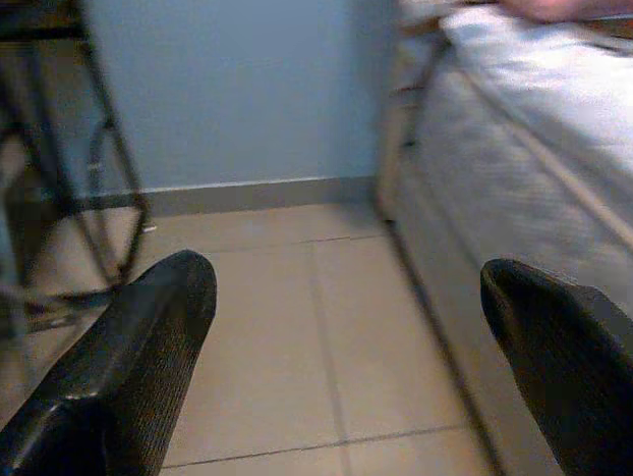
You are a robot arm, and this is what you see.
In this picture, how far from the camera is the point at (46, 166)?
984 millimetres.
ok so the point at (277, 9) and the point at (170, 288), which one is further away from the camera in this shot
The point at (277, 9).
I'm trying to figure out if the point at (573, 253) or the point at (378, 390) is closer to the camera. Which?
The point at (573, 253).
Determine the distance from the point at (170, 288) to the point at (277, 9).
966 millimetres.
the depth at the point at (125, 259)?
1004 millimetres.
